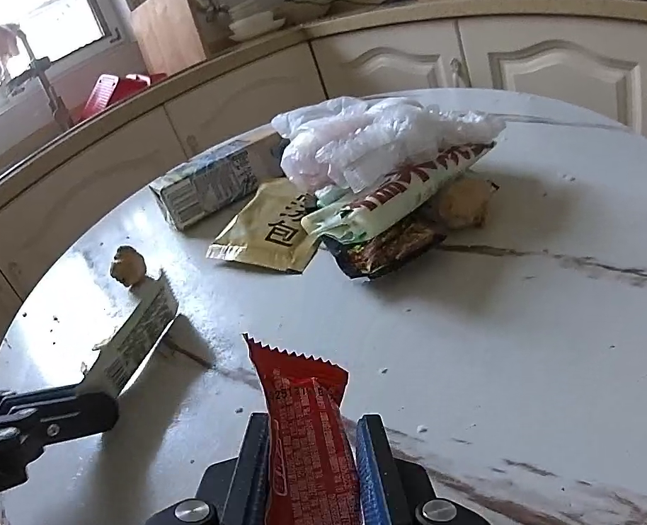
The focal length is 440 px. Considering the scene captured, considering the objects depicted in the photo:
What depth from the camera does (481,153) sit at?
24.5 cm

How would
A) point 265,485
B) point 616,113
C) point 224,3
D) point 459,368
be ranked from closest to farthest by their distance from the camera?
1. point 265,485
2. point 459,368
3. point 616,113
4. point 224,3

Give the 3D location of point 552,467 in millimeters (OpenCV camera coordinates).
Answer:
(76, 64, 116)

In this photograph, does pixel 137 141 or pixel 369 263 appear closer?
pixel 369 263

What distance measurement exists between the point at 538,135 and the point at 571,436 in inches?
10.56

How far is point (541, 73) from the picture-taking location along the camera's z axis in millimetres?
706

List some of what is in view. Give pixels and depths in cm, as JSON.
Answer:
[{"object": "crinkly red wrapper", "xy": [312, 478], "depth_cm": 9.8}]

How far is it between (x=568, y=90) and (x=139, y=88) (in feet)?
3.04

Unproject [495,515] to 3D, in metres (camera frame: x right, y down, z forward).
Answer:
(0.054, 0.076, 0.110)

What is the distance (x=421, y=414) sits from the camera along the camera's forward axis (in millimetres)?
150

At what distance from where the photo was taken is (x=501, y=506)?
11.2 centimetres

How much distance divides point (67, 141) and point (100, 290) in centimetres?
50.1

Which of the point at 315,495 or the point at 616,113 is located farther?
the point at 616,113

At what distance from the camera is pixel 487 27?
719mm

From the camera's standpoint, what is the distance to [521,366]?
153 mm

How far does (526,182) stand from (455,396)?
0.17 meters

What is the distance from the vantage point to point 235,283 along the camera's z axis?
0.26 meters

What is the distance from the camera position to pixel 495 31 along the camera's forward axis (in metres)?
0.71
